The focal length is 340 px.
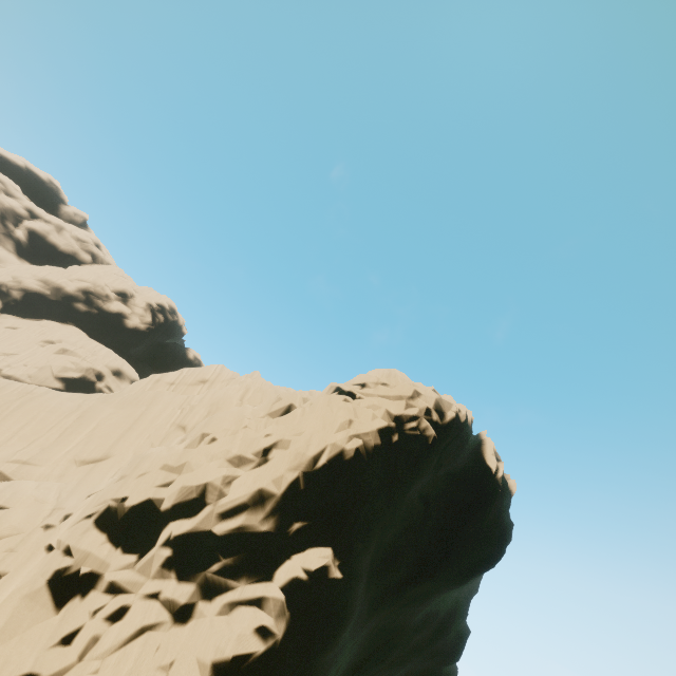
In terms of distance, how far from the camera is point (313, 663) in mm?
11914

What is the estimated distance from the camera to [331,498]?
1373 cm

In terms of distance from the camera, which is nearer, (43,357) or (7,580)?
(7,580)

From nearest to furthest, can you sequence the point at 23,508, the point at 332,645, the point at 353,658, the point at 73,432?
the point at 332,645, the point at 23,508, the point at 353,658, the point at 73,432

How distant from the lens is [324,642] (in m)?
12.1

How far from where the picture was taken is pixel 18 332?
6475cm

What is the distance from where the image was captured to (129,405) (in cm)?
2848

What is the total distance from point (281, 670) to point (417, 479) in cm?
940

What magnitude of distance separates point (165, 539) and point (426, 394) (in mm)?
14158

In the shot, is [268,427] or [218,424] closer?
[268,427]

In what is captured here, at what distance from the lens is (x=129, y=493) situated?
14305mm

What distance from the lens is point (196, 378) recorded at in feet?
117

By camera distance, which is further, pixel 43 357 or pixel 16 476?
pixel 43 357

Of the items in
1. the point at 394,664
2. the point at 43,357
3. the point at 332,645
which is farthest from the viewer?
the point at 43,357

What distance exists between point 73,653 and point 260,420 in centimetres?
997

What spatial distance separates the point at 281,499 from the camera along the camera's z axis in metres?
13.4

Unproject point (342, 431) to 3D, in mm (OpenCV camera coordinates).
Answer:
(210, 4127, 14922)

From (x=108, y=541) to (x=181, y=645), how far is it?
17.1 feet

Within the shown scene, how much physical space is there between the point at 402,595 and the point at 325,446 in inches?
351

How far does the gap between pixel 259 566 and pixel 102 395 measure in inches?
1035

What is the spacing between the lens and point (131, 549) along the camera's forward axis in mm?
13609

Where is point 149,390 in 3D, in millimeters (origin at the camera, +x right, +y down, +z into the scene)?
(-19000, 5269, 34062)

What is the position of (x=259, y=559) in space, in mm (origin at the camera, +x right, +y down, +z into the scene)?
(-2956, 8311, 12695)
